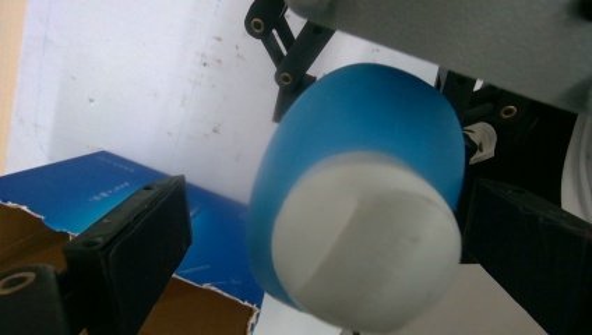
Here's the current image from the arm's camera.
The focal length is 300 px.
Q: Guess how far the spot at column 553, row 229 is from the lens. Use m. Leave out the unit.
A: 0.077
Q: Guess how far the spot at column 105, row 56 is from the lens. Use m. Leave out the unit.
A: 0.350
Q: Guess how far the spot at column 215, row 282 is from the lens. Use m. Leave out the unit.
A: 0.234
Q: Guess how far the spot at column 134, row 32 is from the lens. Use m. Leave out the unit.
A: 0.341
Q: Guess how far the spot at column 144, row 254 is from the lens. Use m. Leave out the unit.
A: 0.085
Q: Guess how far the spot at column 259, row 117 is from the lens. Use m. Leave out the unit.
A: 0.357
